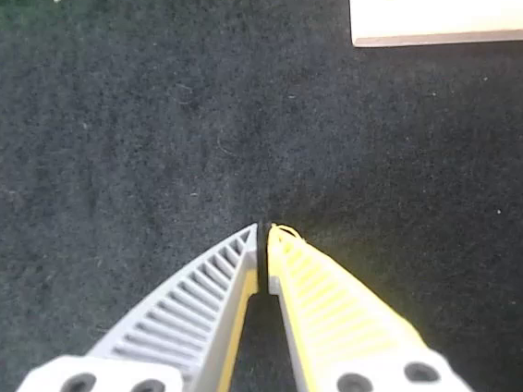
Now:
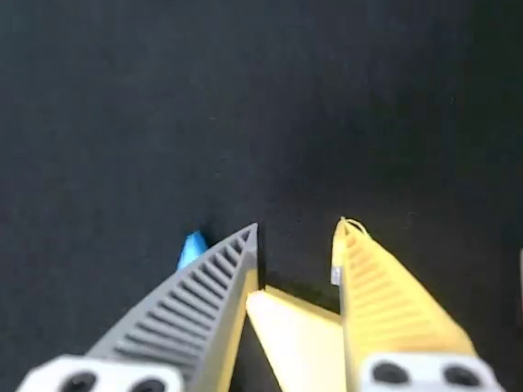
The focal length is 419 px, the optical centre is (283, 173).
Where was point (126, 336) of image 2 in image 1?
on the gripper
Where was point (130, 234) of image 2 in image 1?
out of view
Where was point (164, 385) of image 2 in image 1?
on the gripper
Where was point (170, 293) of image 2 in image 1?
on the gripper
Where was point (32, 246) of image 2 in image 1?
out of view
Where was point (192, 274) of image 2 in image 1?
on the gripper
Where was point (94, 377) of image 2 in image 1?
on the gripper
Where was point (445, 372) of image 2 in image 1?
on the gripper
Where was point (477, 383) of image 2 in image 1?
on the gripper
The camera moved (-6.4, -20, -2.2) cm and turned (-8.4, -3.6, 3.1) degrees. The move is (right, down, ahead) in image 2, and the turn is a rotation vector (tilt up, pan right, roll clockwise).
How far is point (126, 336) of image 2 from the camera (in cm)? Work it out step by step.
In image 1: it moves with the camera, so can't triangulate
Depth by eye ≈ 8.3 cm
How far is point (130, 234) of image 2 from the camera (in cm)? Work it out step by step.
In image 1: out of view, so can't triangulate
Depth by eye ≈ 15.0 cm
